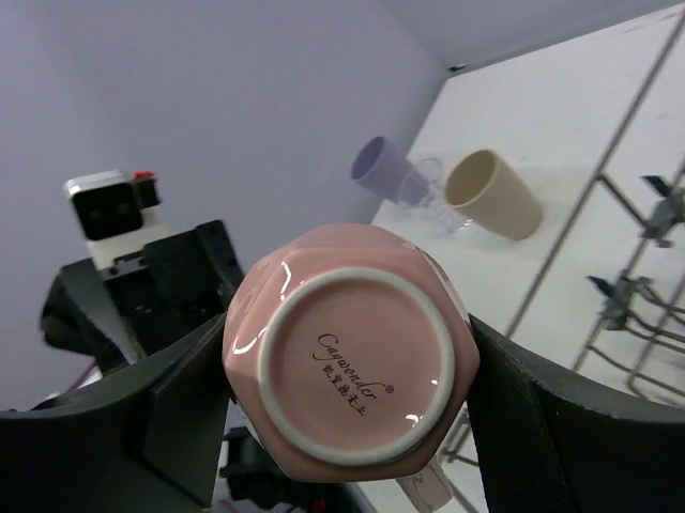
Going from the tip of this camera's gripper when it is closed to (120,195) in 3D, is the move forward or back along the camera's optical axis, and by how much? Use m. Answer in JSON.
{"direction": "forward", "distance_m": 0.141}

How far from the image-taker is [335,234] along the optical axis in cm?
11.6

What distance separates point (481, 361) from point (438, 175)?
0.631 m

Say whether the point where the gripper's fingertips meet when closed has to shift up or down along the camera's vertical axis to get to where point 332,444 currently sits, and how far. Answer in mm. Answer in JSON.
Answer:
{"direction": "down", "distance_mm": 23}

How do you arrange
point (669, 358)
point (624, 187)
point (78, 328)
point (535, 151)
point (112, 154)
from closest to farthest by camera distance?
1. point (78, 328)
2. point (669, 358)
3. point (624, 187)
4. point (535, 151)
5. point (112, 154)

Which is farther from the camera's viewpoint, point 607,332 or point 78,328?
point 607,332

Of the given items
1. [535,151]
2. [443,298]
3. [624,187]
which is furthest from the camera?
[535,151]

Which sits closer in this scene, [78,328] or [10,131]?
[78,328]

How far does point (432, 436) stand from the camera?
0.328ft

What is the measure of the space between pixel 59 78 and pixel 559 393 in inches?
30.72

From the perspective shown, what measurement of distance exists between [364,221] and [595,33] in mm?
495

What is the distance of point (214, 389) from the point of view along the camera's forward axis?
11.8 centimetres

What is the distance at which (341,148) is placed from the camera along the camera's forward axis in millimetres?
833

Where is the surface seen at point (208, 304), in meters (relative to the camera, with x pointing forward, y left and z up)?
(0.304, 0.103, -0.030)

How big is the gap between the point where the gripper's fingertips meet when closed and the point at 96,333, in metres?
0.182

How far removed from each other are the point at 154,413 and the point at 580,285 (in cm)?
43.7

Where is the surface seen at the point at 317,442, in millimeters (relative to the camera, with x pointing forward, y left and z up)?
(95, 8, -41)

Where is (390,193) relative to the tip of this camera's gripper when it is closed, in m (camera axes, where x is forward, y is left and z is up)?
(0.536, -0.065, 0.130)

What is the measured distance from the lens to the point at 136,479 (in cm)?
7.8

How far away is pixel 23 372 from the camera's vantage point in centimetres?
66.3

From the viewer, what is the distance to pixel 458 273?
0.579 metres

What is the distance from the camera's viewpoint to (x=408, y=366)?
0.098 m

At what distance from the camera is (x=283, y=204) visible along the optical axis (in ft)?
2.635

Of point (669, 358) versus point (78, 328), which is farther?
point (669, 358)

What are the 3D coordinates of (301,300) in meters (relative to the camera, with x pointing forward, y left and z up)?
(0.095, 0.011, -0.008)

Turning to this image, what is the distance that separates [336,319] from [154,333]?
23.1cm

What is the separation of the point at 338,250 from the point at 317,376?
30mm
